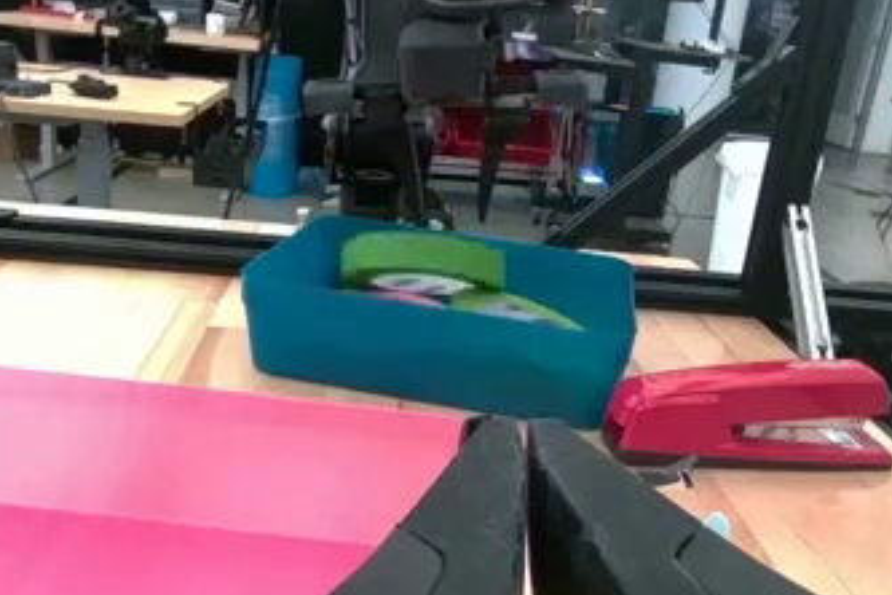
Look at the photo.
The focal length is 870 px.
> Shift needed to aim at the pink tray at 22,502, excluding any forward motion?
(1) left 21.0 cm / down 16.5 cm
(2) right 21.0 cm / up 16.5 cm
(3) right 21.0 cm / down 16.5 cm
(4) left 21.0 cm / up 16.5 cm
1
> How far should the end effector advance along its axis to be level with the pink stapler at 759,414?
(1) 36.0 cm
(2) 17.8 cm
(3) 72.7 cm
(4) 146.7 cm
1
> How much further along its pointing direction must the tool tip go to reach the level of the pink tray at 22,502?
(1) 25.1 cm
(2) 38.0 cm
1
> Should the jaws be shifted right to match up with the pink stapler at 759,414?
(1) No
(2) Yes
2
